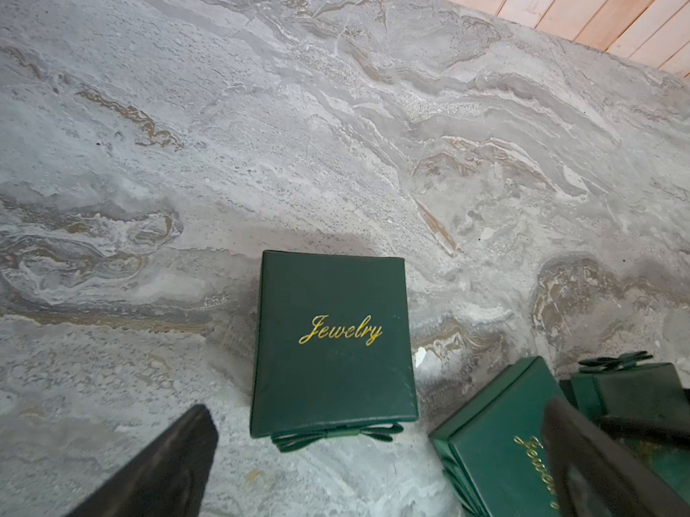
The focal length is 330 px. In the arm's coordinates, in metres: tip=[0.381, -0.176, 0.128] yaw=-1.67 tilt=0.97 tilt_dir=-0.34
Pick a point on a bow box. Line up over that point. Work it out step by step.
Bow box: pixel (334, 384)
Where the gripper would land: (326, 410)
Error right in the picture ~ 0.004 m
Error up in the picture ~ 0.010 m
Picture right, in the arm's axes = (cos(yaw), sin(yaw)) = (cos(-1.67), sin(-1.67)) = (-0.099, -0.995)
Picture up, in the arm's axes = (-sin(yaw), cos(yaw)) = (0.995, -0.099)
Move = error right * picture right + error up * picture up = 0.004 * (-0.099, -0.995) + 0.010 * (0.995, -0.099) = (0.010, -0.005) m
Target = tip + move = (0.381, -0.176) + (0.010, -0.005) = (0.391, -0.181) m
Length of the move = sqrt(0.010**2 + (-0.005)**2) = 0.011 m
Lined up to begin with (within 0.02 m)? 0.011 < 0.02, so yes
